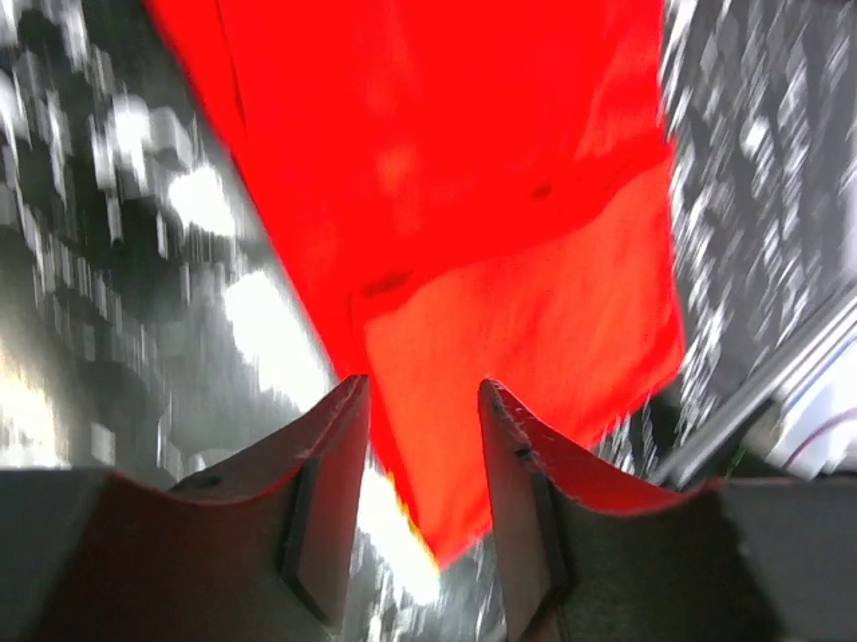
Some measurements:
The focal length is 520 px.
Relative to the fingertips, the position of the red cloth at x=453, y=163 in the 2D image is higher.
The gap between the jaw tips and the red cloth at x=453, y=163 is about 14 cm.
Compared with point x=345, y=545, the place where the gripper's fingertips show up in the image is higher.
